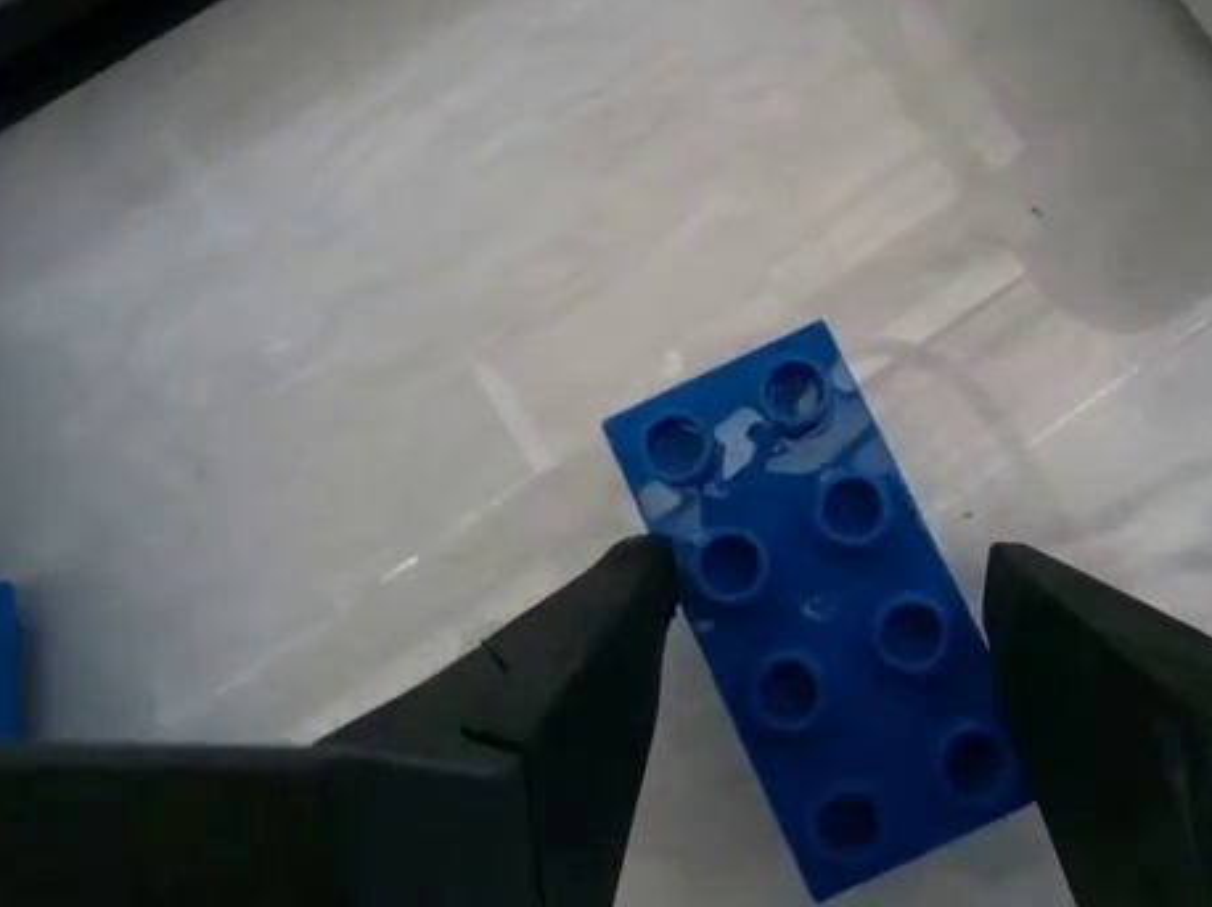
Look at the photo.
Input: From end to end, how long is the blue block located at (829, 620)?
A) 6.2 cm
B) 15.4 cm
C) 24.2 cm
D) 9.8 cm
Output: A) 6.2 cm
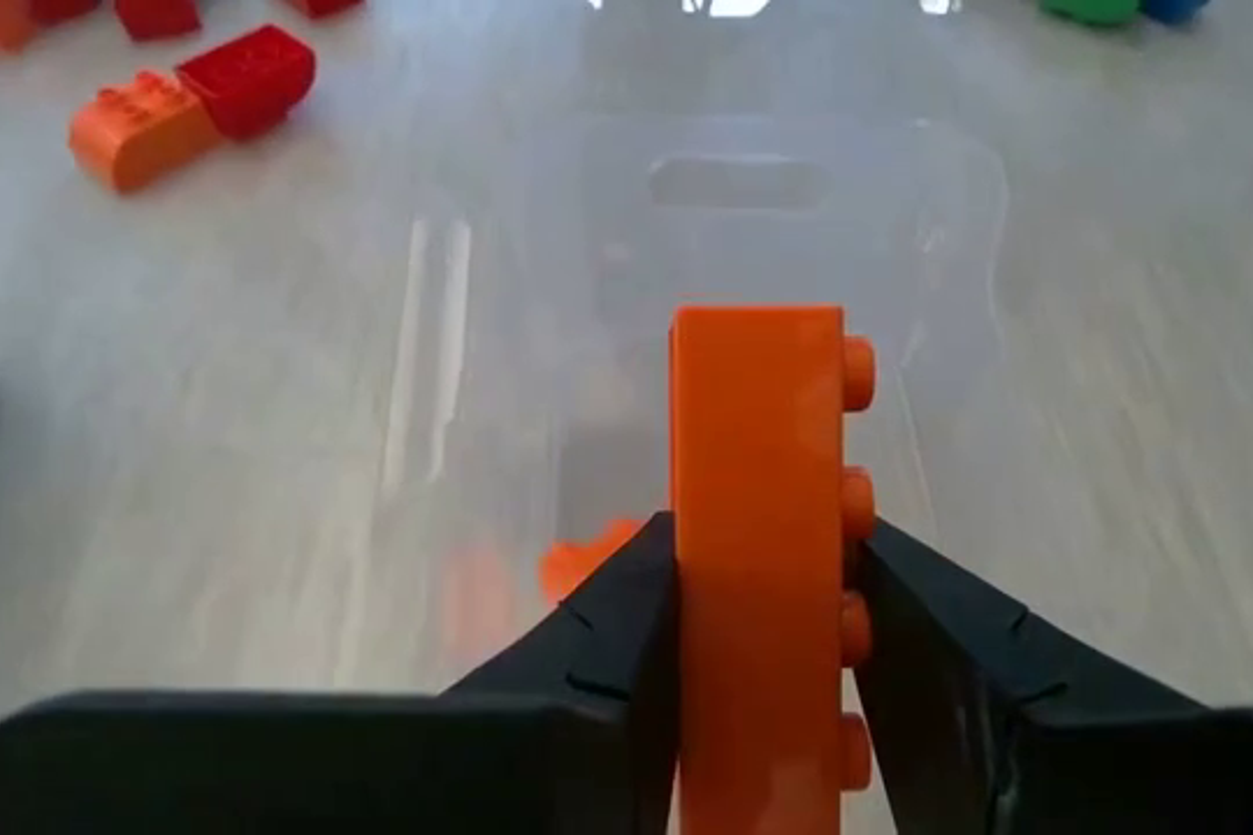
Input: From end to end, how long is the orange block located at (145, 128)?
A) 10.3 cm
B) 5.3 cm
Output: B) 5.3 cm
